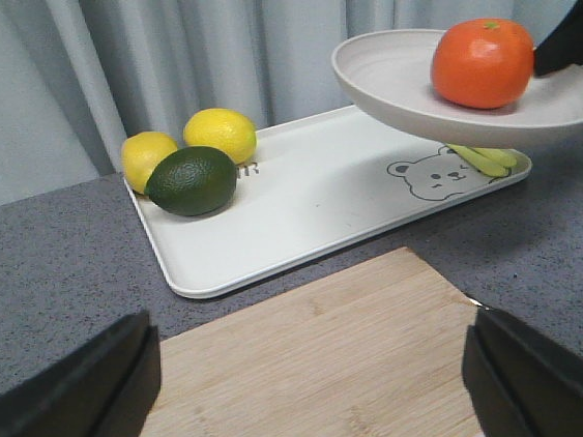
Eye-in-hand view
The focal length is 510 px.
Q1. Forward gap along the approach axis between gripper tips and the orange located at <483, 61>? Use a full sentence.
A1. Looking down the gripper's axis, the fingertips are behind the orange located at <483, 61> by 270 mm.

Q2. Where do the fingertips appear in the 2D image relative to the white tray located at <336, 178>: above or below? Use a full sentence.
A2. In the 2D image, the fingertips are below the white tray located at <336, 178>.

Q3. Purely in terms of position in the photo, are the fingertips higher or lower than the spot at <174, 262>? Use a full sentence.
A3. In the photo, the fingertips appear lower than the spot at <174, 262>.

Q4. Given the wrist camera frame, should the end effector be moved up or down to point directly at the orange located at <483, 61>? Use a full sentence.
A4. Seen from the hand camera, aiming at the orange located at <483, 61> calls for a shift up.

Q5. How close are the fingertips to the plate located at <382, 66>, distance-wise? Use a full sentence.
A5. The separation between the fingertips and the plate located at <382, 66> measures 388 mm.

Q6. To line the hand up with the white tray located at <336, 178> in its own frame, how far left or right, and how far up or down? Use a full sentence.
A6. In the tool frame, pointing the fingers straight at the white tray located at <336, 178> calls for a shift of 34 mm to the right and 71 mm down.

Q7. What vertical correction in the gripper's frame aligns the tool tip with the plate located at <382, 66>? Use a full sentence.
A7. The gripper's vertical error to the plate located at <382, 66>, expressed in its own frame, is 46 mm up.

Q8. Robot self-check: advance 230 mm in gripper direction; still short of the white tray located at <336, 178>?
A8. Yes.

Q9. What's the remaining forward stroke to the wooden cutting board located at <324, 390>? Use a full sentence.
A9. Depth-wise, along the approach, the wooden cutting board lies in front of the fingers by 155 mm.

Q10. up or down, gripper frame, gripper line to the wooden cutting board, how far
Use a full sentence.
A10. In the gripper's frame, the wooden cutting board sits relative to its pointing line, up or down, at 127 mm down.

